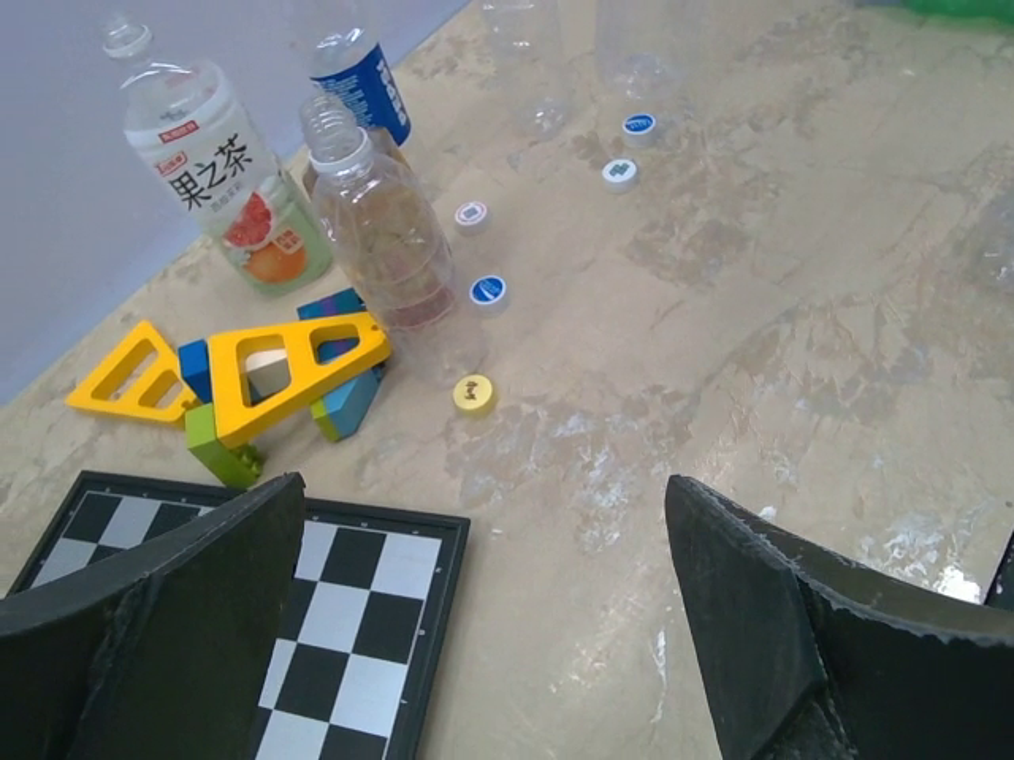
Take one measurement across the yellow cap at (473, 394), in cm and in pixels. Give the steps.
Real size ≈ 3.0 cm
Endpoints: (453, 400), (494, 389)
Size in pixels = √((494 − 453)² + (400 − 389)²) = 42 px
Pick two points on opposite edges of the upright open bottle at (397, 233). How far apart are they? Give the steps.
Real size ≈ 6.0 cm
Endpoints: (339, 263), (435, 215)
Size in pixels = √((435 − 339)² + (263 − 215)²) = 107 px
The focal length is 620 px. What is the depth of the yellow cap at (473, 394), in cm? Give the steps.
Distance = focal length × real size ÷ size in pixels = 620 × 3.0 ÷ 42 = 44.3 cm
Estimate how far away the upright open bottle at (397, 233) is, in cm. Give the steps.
Distance = focal length × real size ÷ size in pixels = 620 × 6.0 ÷ 107 = 34.8 cm
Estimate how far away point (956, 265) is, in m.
0.417
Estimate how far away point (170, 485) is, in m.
0.436
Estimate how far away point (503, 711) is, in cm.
33.0
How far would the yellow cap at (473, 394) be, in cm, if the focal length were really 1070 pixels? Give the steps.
Distance = focal length × real size ÷ size in pixels = 1070 × 3.0 ÷ 42 = 76.4 cm
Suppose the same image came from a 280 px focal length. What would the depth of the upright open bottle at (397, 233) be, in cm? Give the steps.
Distance = focal length × real size ÷ size in pixels = 280 × 6.0 ÷ 107 = 15.7 cm
